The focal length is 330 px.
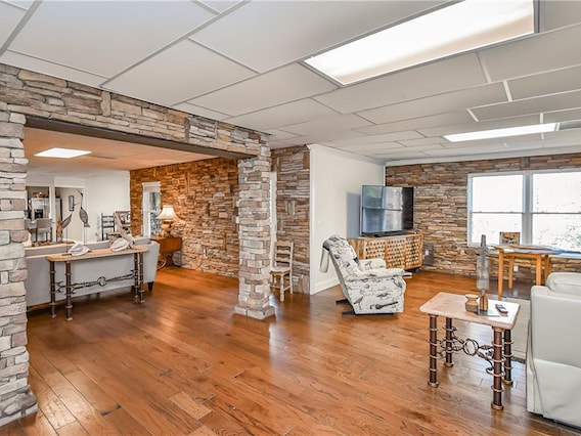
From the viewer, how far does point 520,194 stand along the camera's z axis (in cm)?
610

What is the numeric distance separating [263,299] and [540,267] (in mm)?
4229

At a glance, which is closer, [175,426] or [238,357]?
[175,426]

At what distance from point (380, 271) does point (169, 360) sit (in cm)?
261

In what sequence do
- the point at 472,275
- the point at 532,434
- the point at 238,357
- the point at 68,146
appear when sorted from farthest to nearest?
the point at 472,275 > the point at 68,146 > the point at 238,357 > the point at 532,434

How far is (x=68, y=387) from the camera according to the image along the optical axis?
2629 millimetres

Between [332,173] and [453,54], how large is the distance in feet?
12.2

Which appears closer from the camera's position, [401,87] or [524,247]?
[401,87]

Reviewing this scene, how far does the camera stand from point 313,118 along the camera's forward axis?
11.8 ft

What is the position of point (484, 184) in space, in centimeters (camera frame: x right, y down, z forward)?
(379, -65, 649)

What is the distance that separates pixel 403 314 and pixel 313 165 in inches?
101

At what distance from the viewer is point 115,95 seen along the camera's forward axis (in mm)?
2800

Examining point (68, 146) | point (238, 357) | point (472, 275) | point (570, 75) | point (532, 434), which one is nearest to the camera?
point (532, 434)

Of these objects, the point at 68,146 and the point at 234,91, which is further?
the point at 68,146

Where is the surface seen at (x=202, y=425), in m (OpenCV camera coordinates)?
(-0.57, 1.33, 2.16)

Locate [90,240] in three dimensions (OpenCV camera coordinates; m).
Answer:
(-6.35, 0.70, 10.70)

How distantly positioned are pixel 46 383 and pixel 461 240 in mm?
6781

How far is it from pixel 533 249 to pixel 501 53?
14.2ft

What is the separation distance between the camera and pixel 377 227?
6.26 metres

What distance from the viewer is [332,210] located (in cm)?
583

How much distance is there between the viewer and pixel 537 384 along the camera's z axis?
7.03 ft

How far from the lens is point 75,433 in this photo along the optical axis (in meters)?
2.10

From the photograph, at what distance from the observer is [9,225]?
224 centimetres
